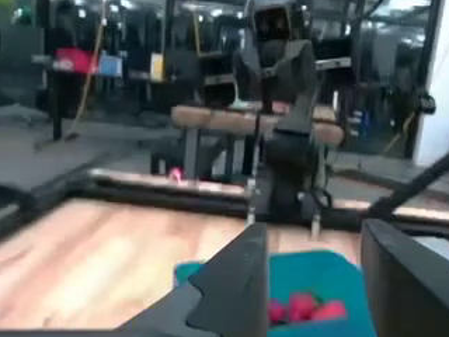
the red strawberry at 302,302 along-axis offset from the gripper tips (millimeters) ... 296
